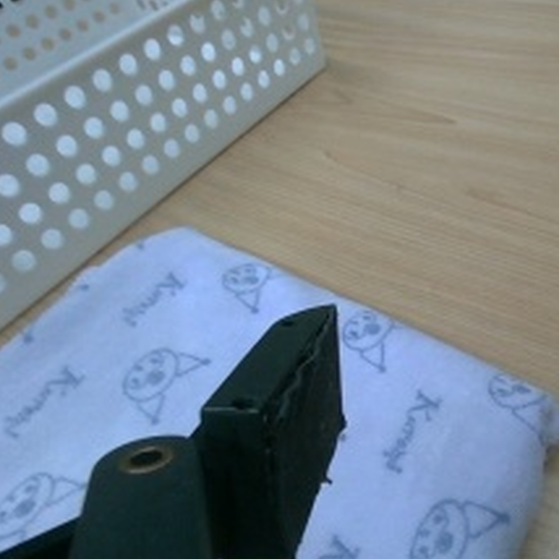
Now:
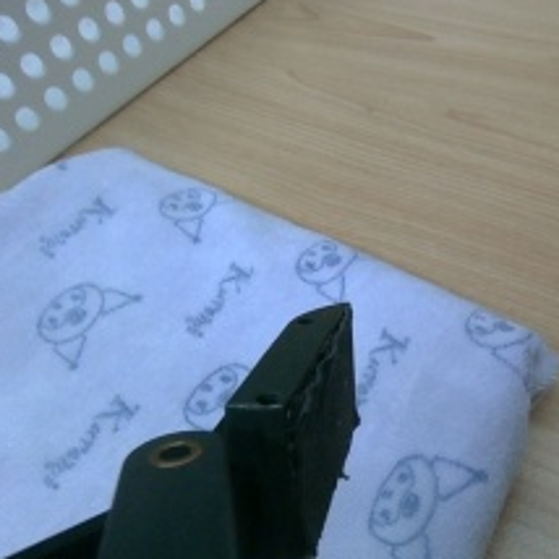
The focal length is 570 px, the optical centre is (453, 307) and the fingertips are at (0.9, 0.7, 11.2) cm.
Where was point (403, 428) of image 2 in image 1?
[438, 477]
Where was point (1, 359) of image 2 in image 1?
[94, 414]
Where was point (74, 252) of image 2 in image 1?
[152, 320]
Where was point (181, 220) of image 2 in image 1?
[241, 293]
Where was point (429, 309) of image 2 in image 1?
[458, 373]
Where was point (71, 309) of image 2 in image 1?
[151, 371]
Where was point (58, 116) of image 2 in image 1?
[129, 195]
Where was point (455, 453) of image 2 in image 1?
[482, 498]
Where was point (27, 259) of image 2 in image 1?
[113, 328]
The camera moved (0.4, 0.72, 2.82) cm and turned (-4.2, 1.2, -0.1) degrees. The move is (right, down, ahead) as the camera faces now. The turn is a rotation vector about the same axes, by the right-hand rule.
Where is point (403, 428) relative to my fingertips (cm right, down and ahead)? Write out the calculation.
Same point in image 1: (438, 477)
Lens distortion: small
Corrected for the turn = (438, 477) rotated by (4.2, -1.2, 0.1) degrees = (426, 432)
Shift in x = 426 - 403 = 23 px
Pixels from centre = 426 - 453 = -27 px
Depth = (focal length * move right - pixels from centre * move ahead) / shift = (570 * 0.4 - (-27) * 2.82) / 23 = (228 - (-76.14)) / 23 = 304.14 / 23 = 13.2 cm
Right of the camera = (x - centre x) * depth / focal length = (403 - 453) * 13.2 / 570 = -1.2 cm
Down from the camera = (y - centre y) * depth / focal length = (428 - 307) * 13.2 / 570 = 2.8 cm
Offset = (right, down, depth) - fingertips = (-1.2, 2.8, 13.2) - (0.9, 0.7, 11.2) = (-2.1, 2.1, 2.0) cm
Between the fingers? no
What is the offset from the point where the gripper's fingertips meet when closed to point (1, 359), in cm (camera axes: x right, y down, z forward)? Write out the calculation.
Same point in image 1: (94, 414)
Lens distortion: small
Corrected for the turn = (94, 414) rotated by (4.2, -1.2, 0.1) degrees = (81, 372)
Shift in x = 81 - 1 = 80 px
Pixels from centre = 81 - 453 = -372 px
Depth = (focal length * move right - pixels from centre * move ahead) / shift = (570 * 0.4 - (-372) * 2.82) / 80 = (228 - (-1049.04)) / 80 = 1277.04 / 80 = 16.0 cm
Right of the camera = (x - centre x) * depth / focal length = (1 - 453) * 16.0 / 570 = -12.7 cm
Down from the camera = (y - centre y) * depth / focal length = (359 - 307) * 16.0 / 570 = 1.5 cm
Offset = (right, down, depth) - fingertips = (-12.7, 1.5, 16.0) - (0.9, 0.7, 11.2) = (-13.6, 0.8, 4.8) cm
Between the fingers? no
